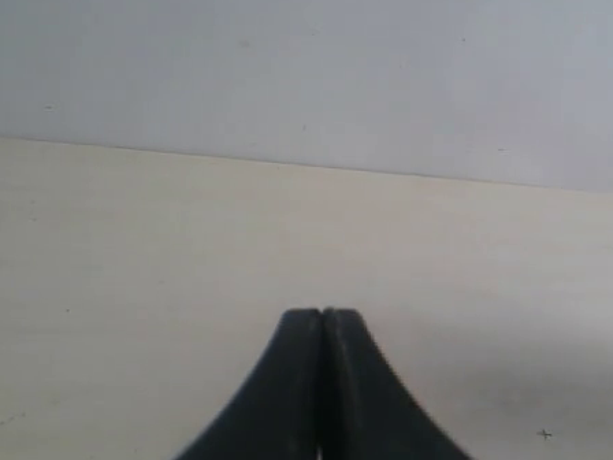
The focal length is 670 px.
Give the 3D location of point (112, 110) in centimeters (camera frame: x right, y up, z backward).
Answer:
(-19.1, 11.8, -66.3)

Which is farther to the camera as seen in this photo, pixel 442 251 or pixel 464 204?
pixel 464 204

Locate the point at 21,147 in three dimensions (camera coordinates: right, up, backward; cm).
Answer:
(-27.0, 7.9, -64.4)

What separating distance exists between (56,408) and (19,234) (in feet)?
0.600

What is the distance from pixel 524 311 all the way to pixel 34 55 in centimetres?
49.3

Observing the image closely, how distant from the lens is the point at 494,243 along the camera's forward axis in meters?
0.672

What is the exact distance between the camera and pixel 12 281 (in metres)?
0.471

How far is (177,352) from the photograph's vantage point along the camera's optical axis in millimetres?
442

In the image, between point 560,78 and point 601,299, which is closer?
point 601,299

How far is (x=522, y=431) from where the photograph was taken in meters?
0.445

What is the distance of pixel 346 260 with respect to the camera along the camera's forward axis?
585mm

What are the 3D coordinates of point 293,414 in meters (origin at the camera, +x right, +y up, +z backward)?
(-0.002, -0.022, -0.084)

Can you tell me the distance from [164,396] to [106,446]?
4.8cm

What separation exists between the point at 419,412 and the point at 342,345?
0.019 meters

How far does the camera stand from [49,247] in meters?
0.514

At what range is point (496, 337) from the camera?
53.1 centimetres

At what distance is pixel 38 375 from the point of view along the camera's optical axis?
0.403 m

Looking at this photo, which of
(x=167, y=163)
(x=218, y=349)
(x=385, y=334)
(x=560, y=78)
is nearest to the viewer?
(x=218, y=349)

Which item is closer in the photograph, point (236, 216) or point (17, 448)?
point (17, 448)

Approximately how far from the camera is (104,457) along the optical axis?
0.364m

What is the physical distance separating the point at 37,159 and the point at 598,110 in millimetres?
617

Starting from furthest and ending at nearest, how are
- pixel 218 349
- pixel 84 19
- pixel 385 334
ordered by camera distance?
pixel 84 19, pixel 385 334, pixel 218 349

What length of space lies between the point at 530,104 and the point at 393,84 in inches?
6.75
